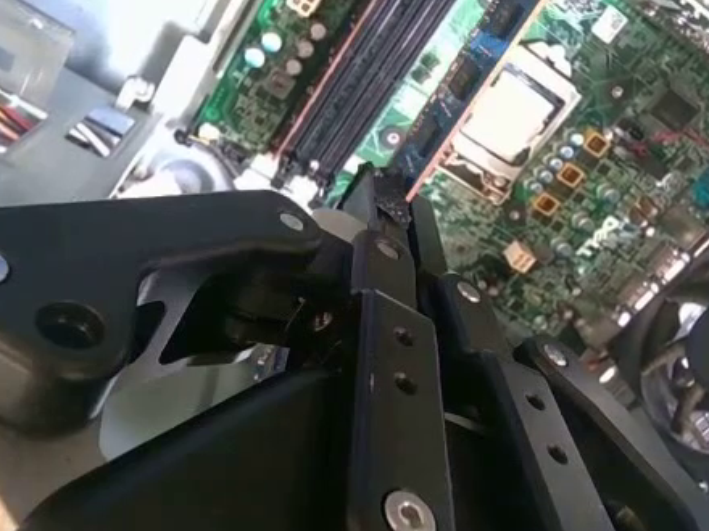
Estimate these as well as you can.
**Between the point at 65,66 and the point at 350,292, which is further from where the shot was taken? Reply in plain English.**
I think the point at 65,66.

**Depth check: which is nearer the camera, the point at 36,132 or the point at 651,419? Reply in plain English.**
It looks like the point at 36,132 is nearer.

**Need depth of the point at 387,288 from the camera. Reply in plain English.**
The point at 387,288 sits about 10.9 centimetres away.

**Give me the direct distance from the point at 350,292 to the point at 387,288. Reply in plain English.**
My estimate is 0.7 centimetres.

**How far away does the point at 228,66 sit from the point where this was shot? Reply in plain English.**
Depth: 27.9 centimetres.

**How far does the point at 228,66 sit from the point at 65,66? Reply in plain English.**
It comes to 7.8 centimetres.

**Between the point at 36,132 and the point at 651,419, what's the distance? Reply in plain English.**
It's about 26.6 centimetres.

